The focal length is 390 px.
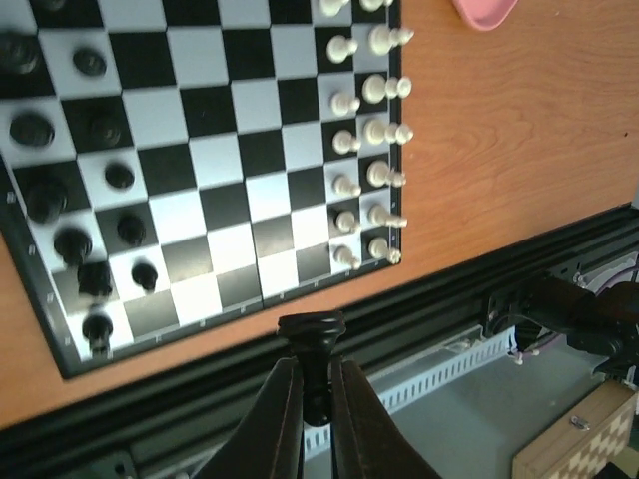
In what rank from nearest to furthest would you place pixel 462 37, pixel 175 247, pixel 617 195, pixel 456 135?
pixel 175 247 → pixel 462 37 → pixel 456 135 → pixel 617 195

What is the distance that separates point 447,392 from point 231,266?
1.208 feet

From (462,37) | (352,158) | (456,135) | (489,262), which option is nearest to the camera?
(352,158)

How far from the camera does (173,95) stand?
0.23 meters

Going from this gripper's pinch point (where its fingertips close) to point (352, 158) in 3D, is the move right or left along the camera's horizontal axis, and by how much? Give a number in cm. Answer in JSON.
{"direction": "right", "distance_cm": 2.9}

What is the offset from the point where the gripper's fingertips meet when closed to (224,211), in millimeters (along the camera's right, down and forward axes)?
(-64, -55, 175)

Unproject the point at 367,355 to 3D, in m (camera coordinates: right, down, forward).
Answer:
(0.055, 0.120, 0.411)

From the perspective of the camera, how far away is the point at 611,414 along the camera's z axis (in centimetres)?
71.2

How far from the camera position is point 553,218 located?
50.7cm

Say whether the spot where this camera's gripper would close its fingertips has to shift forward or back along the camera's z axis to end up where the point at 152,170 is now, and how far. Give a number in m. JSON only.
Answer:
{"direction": "forward", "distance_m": 0.145}

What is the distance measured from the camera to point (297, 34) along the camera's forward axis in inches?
10.18

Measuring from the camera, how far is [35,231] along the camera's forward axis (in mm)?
220

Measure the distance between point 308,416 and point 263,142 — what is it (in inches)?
8.41

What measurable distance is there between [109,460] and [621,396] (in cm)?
87.8

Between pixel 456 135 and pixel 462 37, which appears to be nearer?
pixel 462 37

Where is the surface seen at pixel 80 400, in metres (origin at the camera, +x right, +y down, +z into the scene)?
(-0.174, 0.118, 0.286)

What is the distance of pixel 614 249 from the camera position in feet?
2.05

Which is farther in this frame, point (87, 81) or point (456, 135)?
point (456, 135)

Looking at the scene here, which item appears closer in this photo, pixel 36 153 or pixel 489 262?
pixel 36 153

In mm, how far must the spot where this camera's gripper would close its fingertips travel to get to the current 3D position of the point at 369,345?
326

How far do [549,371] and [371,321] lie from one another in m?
0.43

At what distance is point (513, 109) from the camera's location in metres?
0.41

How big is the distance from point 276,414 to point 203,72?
0.744 feet

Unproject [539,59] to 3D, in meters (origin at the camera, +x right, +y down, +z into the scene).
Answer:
(0.234, -0.191, 0.404)

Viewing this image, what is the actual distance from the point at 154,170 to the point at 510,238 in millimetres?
411

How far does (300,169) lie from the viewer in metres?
0.29

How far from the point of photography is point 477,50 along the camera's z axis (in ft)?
1.18
